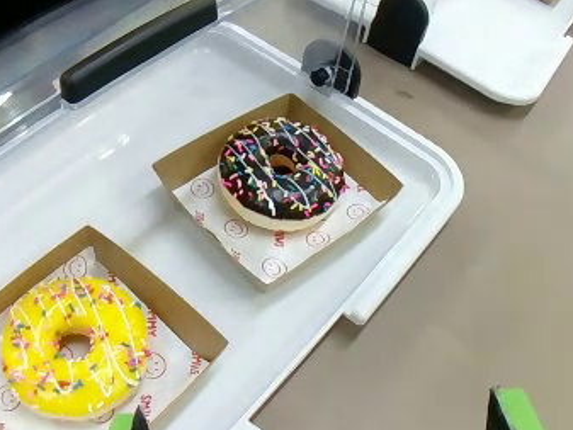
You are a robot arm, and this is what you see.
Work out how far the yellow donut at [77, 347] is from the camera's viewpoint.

0.370 meters, roughly.

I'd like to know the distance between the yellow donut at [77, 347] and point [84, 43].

Just about 0.192 meters.

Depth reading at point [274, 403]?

Roughly 0.383 meters from the viewpoint.

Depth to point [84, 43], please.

0.282 meters, roughly.

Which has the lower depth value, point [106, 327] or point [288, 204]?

Point [106, 327] is in front.

